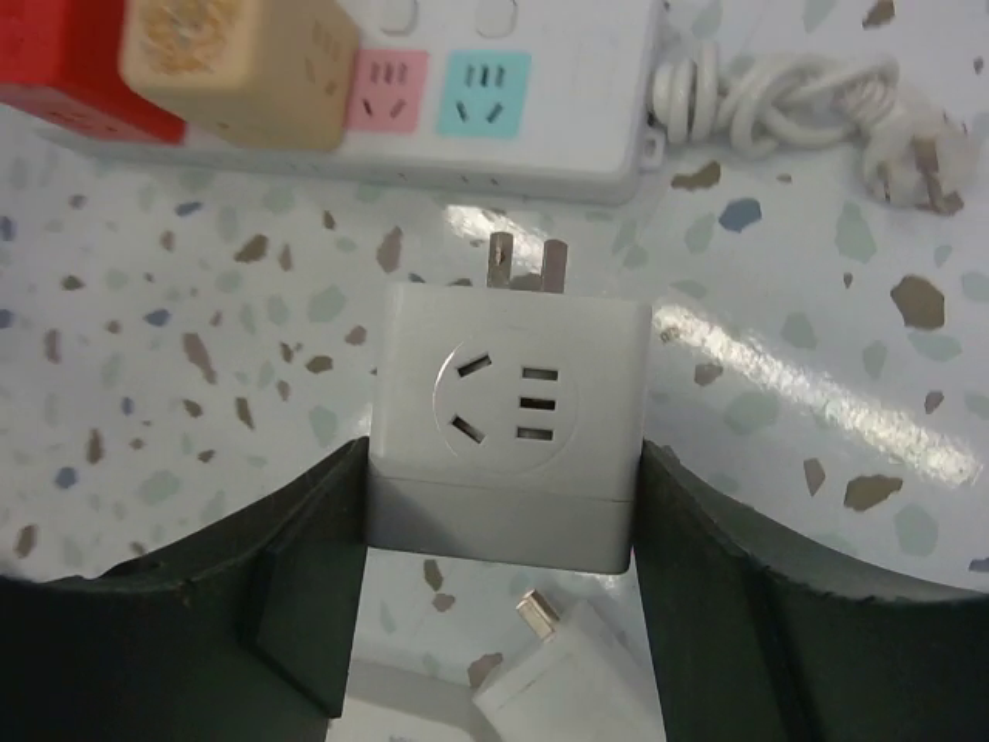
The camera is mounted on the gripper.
[INFO] the white socket adapter @ [506, 428] aperture needed (meters): 0.057
[INFO] closer to camera (the white socket adapter @ [506, 428] vs the beige cube): white socket adapter
[INFO] the red cube socket distance from lens (meters): 0.215
[INFO] distance from the white socket adapter @ [506, 428] to the red cube socket @ [59, 45] (meters): 0.223
